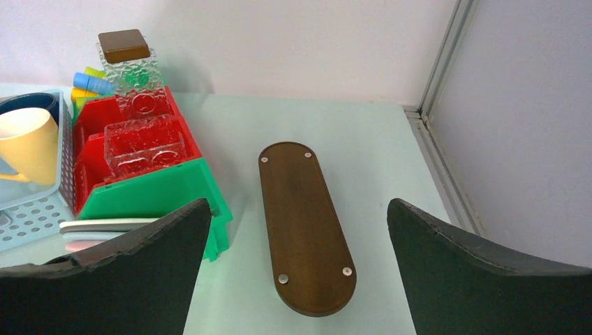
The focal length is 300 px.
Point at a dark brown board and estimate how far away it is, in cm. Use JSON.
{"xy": [311, 257], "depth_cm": 38.9}
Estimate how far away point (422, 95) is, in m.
0.739
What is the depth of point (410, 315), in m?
0.356
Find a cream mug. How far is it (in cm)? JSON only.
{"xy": [27, 123], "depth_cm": 45.3}
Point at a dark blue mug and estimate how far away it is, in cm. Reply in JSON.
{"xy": [44, 100], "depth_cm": 53.6}
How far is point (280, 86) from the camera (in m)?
0.733
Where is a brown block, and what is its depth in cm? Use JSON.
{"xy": [124, 45], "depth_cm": 45.0}
